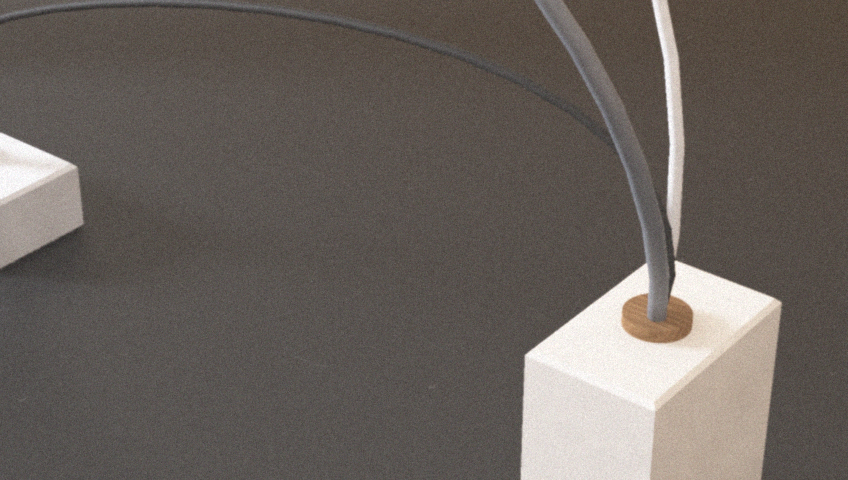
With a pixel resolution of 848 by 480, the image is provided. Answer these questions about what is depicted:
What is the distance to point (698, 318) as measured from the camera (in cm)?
66.6

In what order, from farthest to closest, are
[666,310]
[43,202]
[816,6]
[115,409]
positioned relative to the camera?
[816,6] → [43,202] → [115,409] → [666,310]

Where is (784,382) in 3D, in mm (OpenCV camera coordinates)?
(154, 61, 800)

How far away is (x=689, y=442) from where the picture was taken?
2.141 ft

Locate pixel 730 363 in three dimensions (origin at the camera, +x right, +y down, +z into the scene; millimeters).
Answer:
(108, 44, 659)

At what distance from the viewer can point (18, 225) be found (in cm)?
87.6

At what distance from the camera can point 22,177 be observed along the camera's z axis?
88.1cm

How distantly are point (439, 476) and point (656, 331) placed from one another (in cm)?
13.6

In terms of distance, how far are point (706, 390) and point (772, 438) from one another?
12.8 cm

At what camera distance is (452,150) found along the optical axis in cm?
98.1

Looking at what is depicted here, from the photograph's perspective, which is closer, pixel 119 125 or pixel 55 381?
pixel 55 381

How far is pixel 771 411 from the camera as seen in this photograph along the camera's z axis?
78.2 centimetres

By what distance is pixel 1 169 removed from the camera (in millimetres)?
888

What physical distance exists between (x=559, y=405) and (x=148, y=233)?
1.053ft

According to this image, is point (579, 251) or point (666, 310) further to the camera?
point (579, 251)

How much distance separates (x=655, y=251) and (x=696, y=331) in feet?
0.182

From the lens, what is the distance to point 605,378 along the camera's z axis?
0.634m

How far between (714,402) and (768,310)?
0.135 ft

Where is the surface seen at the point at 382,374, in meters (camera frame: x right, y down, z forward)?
(-0.018, 0.058, 0.805)

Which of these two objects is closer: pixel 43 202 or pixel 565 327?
pixel 565 327

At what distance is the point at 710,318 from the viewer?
2.185 ft

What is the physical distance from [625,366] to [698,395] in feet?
0.093

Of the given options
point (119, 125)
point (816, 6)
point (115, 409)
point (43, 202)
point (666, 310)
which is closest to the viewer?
point (666, 310)
